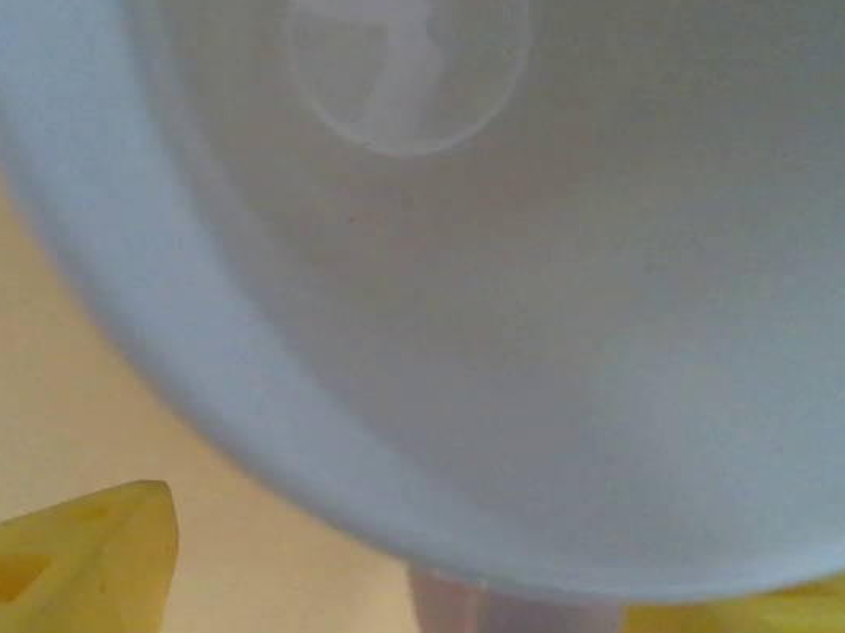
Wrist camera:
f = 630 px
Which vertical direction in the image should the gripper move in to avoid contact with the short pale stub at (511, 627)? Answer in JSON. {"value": "up"}
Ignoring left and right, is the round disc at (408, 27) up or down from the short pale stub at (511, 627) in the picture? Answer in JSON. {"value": "up"}
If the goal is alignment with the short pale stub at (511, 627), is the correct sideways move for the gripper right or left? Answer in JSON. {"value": "right"}
